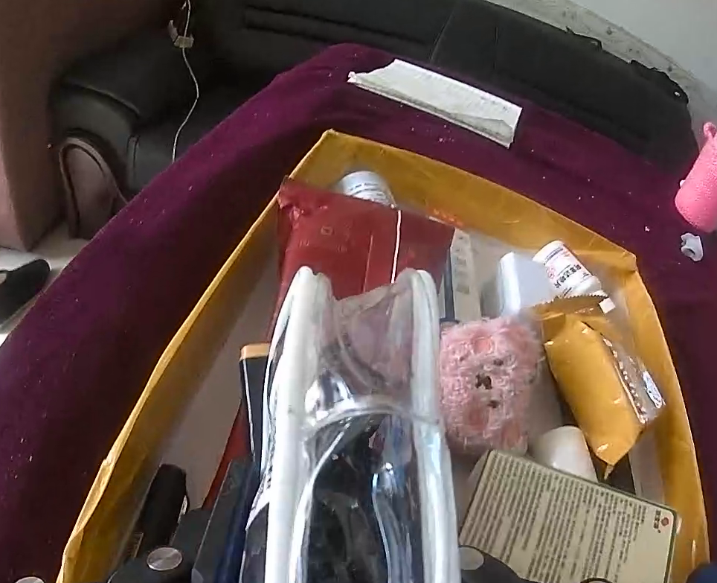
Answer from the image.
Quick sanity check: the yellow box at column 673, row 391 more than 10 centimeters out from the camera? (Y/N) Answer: Y
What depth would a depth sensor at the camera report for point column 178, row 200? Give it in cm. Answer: 23.6 centimeters, roughly.
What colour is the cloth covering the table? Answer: Dark purple
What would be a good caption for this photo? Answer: An open box full of assorted small items sits on a cloth-covered table near a sofa.
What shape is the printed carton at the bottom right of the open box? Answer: It is rectangular, with flat faces and straight edges.
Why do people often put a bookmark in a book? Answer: It helps them find the page where they stopped reading.
